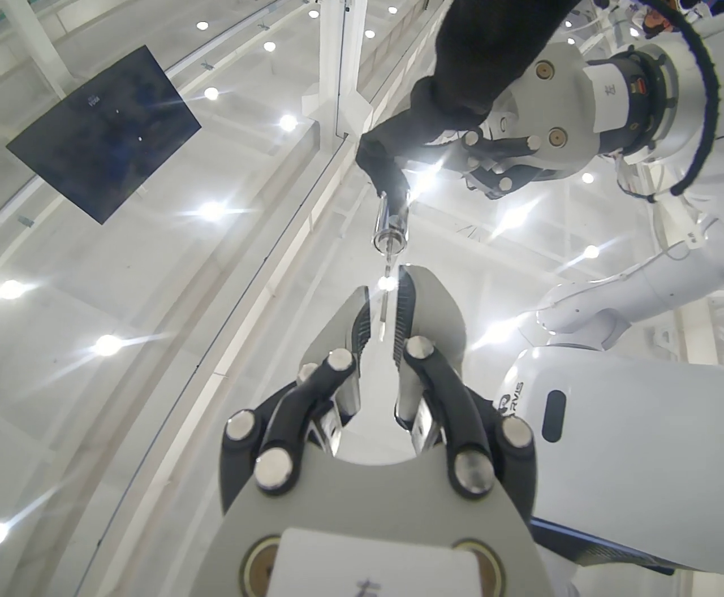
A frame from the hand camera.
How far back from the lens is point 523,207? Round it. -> 406 centimeters
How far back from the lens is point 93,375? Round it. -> 289 centimeters
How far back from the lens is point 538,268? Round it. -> 384 centimeters
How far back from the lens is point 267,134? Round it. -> 412 centimeters
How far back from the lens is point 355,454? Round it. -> 312 centimeters
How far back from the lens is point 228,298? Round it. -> 364 centimeters
